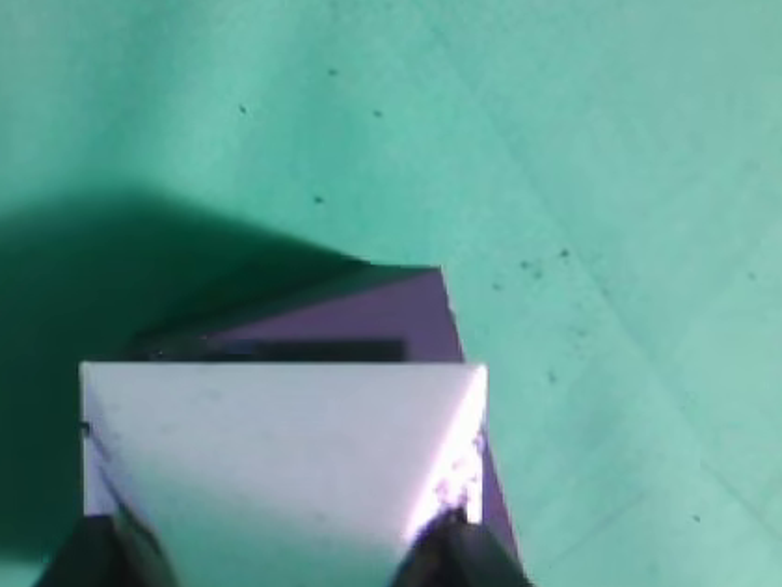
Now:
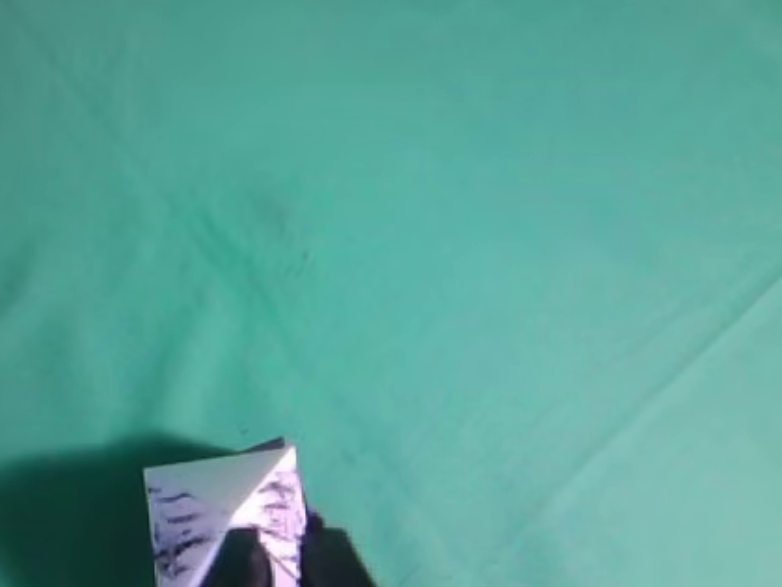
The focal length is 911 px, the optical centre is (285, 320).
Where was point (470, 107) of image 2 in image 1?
out of view
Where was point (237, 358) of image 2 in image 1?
[311, 41]
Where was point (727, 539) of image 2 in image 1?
out of view
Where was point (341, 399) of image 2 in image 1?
[513, 145]
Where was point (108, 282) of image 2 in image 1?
out of view
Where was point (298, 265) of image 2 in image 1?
out of view
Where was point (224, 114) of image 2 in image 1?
out of view
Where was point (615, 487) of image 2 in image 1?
out of view
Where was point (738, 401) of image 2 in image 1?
out of view
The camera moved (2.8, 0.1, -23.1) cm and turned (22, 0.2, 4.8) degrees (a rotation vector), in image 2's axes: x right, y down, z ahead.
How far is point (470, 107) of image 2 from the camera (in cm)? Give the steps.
In image 1: out of view, so can't triangulate
Estimated depth ≈ 52.2 cm
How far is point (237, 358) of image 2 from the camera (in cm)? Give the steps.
In image 1: (311, 41)
Lens distortion: small
With the camera's turn undone = (311, 41) rotated by (-22, -0.2, -4.8) degrees = (299, 398)
Disparity in x = 299 - 237 = 62 px
Pixels from centre = 299 - 285 = 14 px
Depth = (focal length × move right - pixels from centre × move ahead) / disparity = (911 × 2.8 - 14 × (-23.1)) / 62 = (2550.8 - (-323.4)) / 62 = 2874.2 / 62 = 46.4 cm
